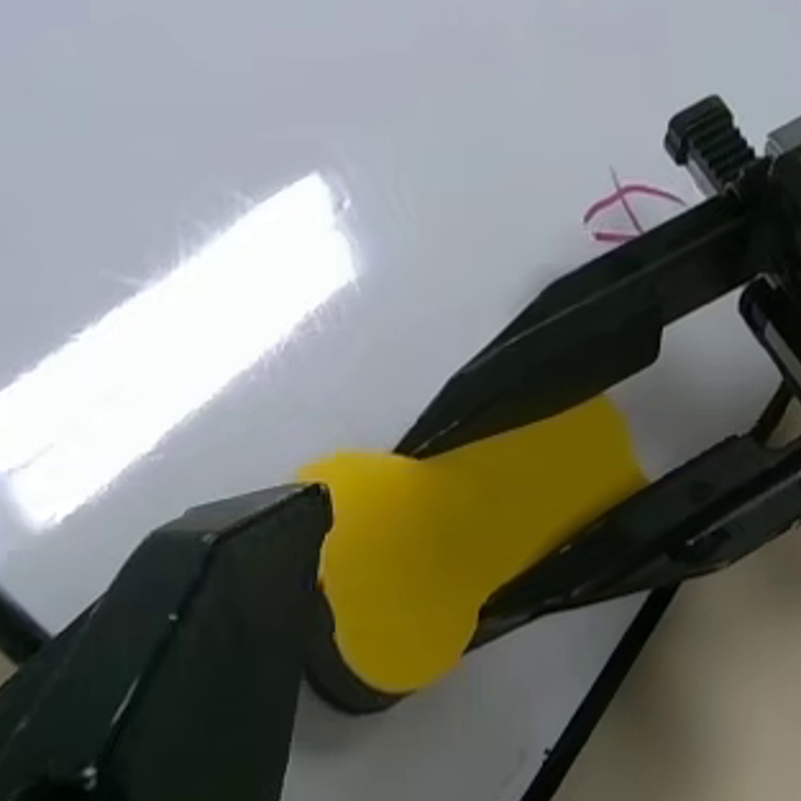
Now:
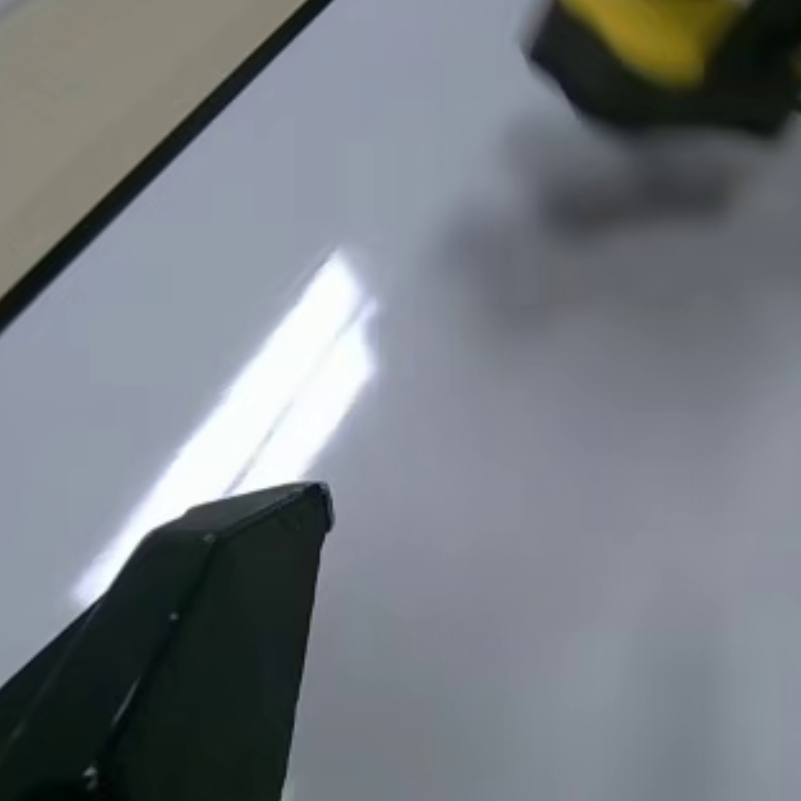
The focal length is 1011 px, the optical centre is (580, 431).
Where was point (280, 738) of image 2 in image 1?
on the gripper
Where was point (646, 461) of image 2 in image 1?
[518, 274]
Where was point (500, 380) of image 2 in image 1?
[380, 126]
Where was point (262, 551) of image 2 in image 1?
on the gripper
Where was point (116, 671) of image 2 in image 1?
on the gripper
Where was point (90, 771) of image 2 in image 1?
on the gripper
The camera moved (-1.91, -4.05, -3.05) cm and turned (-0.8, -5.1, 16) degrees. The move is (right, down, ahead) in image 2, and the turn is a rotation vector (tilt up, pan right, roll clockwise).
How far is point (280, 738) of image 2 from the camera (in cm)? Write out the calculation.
In image 1: it moves with the camera, so can't triangulate
Depth by eye ≈ 8.7 cm
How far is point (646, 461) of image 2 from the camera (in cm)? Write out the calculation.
In image 1: (518, 274)
Lens distortion: small
Corrected for the turn = (518, 274) rotated by (0.8, 5.1, -16) degrees = (564, 271)
Shift in y = 271 − 461 = -190 px
Pixels from centre = 271 − 431 = -160 px
Depth = (focal length × move down − pixels from centre × move ahead) ÷ shift = (1011 × (-4.05) − (-160) × (-3.05)) ÷ (-190) = (-4094.55 − 488) ÷ (-190) = -4582.55 ÷ (-190) = 24.1 cm
